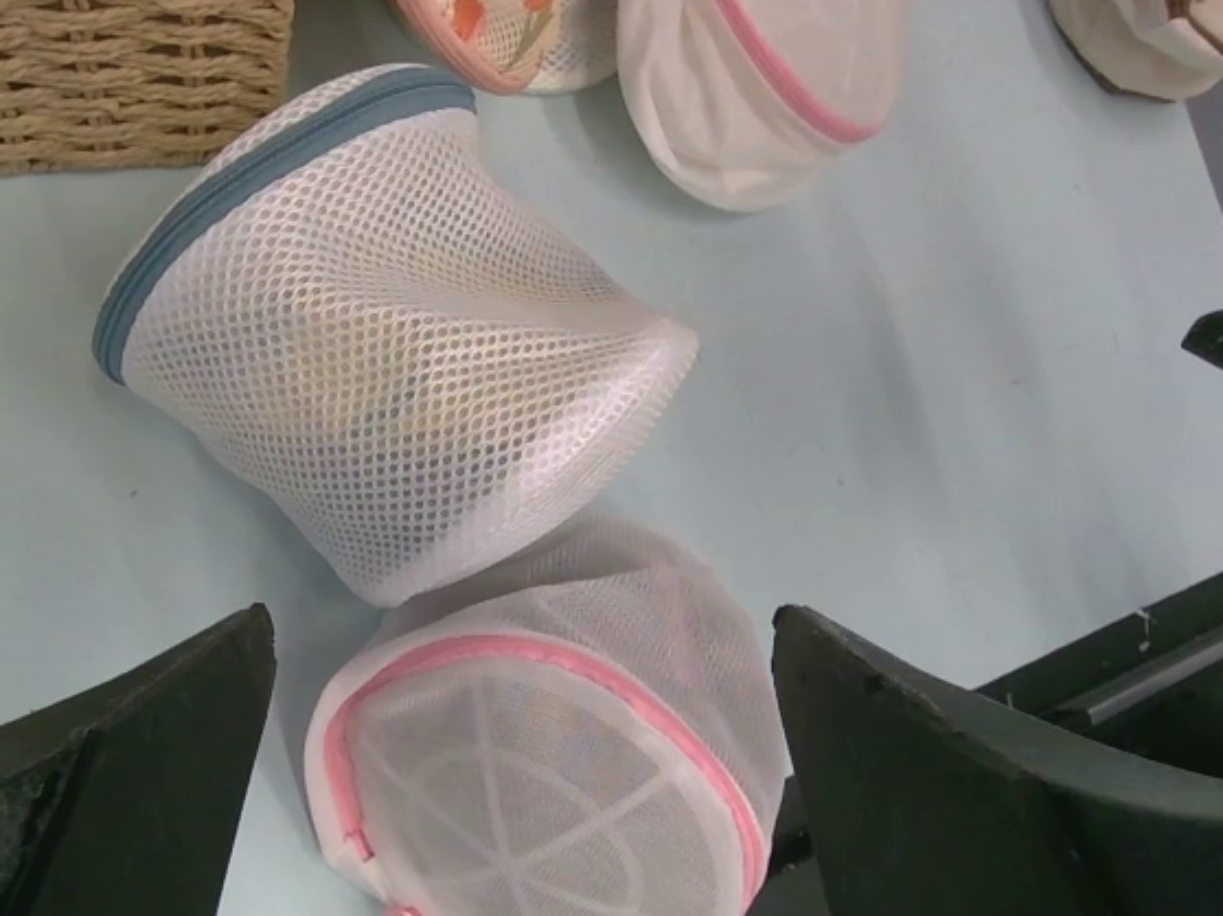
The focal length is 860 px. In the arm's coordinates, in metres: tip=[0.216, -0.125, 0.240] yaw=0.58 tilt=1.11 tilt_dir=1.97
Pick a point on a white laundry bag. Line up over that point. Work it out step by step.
White laundry bag: at (748, 90)
Going straight down, the gripper lands at: (368, 664)
Error right in the picture ≈ 0.172 m
Error up in the picture ≈ 0.271 m
Picture right, in the arm's axes = (cos(yaw), sin(yaw)) = (cos(0.58), sin(0.58)) = (0.836, 0.548)
Picture up, in the arm's axes = (-sin(yaw), cos(yaw)) = (-0.548, 0.836)
Move = error right × picture right + error up × picture up = 0.172 × (0.836, 0.548) + 0.271 × (-0.548, 0.836) = (-0.005, 0.321) m
Goal = tip + move = (0.216, -0.125) + (-0.005, 0.321) = (0.211, 0.196) m
Distance to move = √((-0.005)² + 0.321²) = 0.321 m
Lined up already (within 0.02 m)? 0.321 ≥ 0.02, so no
